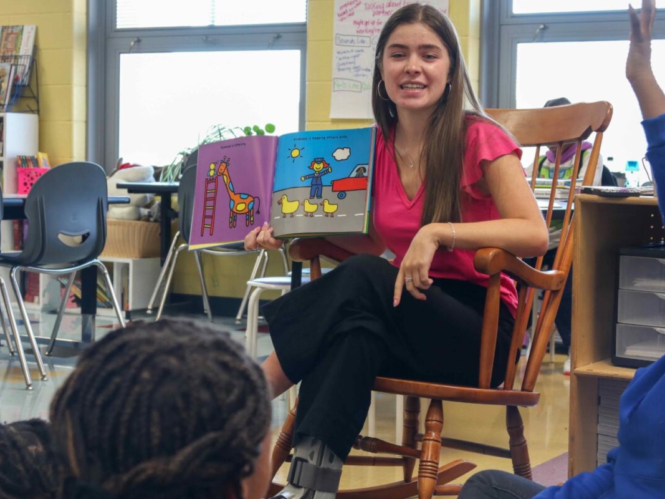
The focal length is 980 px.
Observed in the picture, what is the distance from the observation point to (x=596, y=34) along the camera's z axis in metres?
4.80

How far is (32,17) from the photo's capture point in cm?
600

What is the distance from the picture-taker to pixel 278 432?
275cm

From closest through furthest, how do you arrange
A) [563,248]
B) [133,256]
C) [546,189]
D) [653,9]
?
[653,9], [563,248], [546,189], [133,256]

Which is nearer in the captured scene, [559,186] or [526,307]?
[526,307]

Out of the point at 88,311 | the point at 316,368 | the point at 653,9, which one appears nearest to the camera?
the point at 653,9

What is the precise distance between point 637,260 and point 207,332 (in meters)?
1.32

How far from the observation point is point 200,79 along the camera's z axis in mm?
5857

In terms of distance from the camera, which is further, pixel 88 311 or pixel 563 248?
pixel 88 311

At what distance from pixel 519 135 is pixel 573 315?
478mm

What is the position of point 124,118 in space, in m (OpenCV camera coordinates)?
(-1.27, -0.80, 6.05)

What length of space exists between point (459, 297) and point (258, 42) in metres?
4.11

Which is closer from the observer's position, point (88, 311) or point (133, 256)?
point (88, 311)

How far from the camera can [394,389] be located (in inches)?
65.3

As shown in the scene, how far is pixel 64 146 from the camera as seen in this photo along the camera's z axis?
596 centimetres

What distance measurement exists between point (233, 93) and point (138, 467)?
523 centimetres

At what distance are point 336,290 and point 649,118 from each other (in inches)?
28.3

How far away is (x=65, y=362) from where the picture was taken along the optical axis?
389 cm

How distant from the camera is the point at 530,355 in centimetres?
188

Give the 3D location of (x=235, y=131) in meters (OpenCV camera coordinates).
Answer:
(-0.54, -0.66, 5.51)

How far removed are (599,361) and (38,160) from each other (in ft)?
15.2

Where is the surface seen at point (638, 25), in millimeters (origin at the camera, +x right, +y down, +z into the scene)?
(331, -242, 1047)

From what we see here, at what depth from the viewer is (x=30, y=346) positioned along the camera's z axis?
13.8ft
